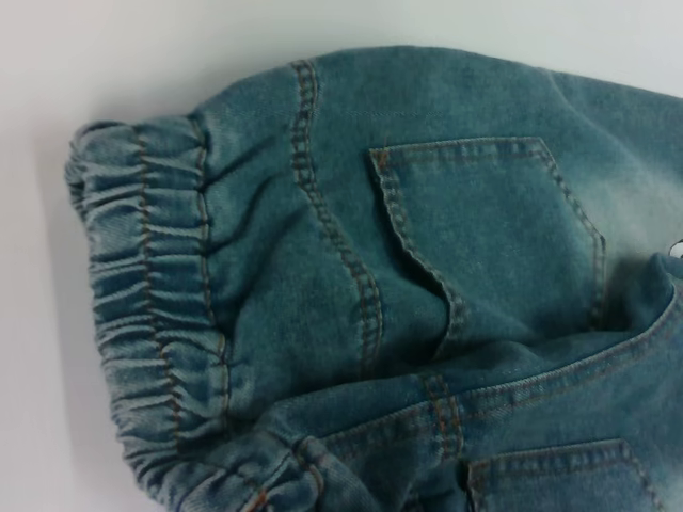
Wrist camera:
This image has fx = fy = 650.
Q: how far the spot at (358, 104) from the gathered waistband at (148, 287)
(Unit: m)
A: My estimate is 0.120 meters.
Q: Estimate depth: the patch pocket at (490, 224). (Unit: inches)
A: I'd estimate 12.1 inches.
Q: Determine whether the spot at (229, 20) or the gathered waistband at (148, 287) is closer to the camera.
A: The gathered waistband at (148, 287) is closer.
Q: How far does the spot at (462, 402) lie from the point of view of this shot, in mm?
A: Estimated at 240 millimeters.
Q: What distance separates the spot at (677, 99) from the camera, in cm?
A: Maybe 41.9 centimeters.
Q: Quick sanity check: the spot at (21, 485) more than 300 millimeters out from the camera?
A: no
